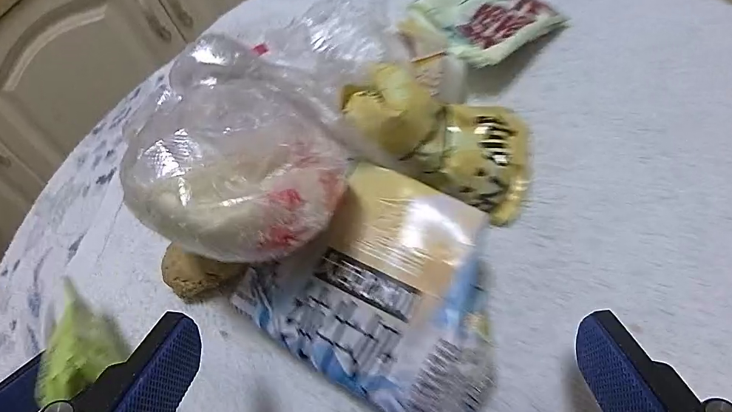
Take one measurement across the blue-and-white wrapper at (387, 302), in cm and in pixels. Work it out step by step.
Actual size ≈ 6.5 cm
Endpoints: (336, 383), (455, 198)
Size in the image = sqrt((455 - 336)^2 + (383 - 198)^2) = 220 px
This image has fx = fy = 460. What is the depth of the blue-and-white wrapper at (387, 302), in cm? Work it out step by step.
Distance = focal length * actual size / size in the image = 460 * 6.5 / 220 = 13.6 cm
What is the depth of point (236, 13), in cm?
29.6
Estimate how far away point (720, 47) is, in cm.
18.3
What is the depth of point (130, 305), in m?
0.185
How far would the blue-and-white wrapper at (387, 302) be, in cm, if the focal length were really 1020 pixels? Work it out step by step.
Distance = focal length * actual size / size in the image = 1020 * 6.5 / 220 = 30.1 cm
